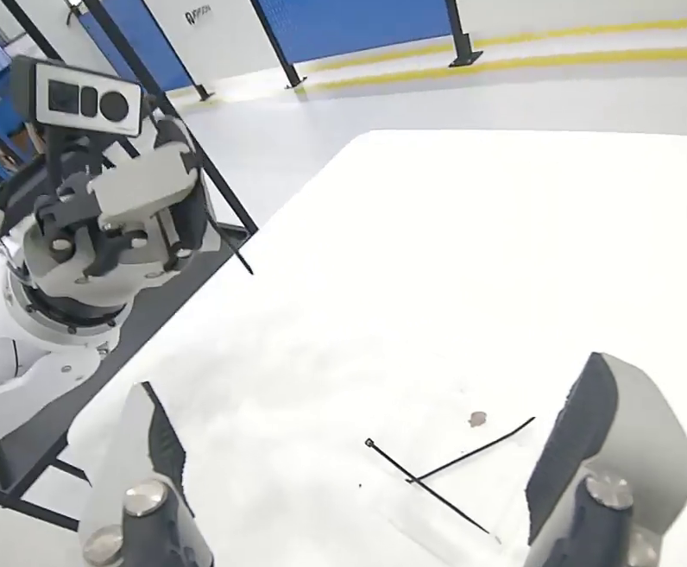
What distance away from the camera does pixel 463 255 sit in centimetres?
39.7

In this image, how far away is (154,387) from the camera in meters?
0.451

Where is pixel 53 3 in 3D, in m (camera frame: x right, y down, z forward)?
(-1.681, -1.624, 2.608)

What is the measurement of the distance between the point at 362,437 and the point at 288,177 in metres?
1.561

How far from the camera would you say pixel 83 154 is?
287 millimetres

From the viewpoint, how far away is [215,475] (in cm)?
34.1

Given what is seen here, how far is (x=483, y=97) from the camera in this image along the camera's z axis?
153.7cm

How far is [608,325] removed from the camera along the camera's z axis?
28.6 cm

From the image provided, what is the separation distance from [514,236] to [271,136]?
182.4 centimetres

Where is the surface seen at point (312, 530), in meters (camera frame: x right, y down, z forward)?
(-0.022, 0.169, 0.276)

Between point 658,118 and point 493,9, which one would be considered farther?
point 493,9

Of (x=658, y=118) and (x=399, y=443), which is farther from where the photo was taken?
(x=658, y=118)

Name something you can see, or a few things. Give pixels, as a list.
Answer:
- clear sheet (439, 535)

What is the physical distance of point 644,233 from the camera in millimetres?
326

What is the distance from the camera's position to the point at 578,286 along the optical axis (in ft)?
1.048

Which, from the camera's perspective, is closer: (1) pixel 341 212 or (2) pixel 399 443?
(2) pixel 399 443

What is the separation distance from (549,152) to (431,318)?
23.8 cm
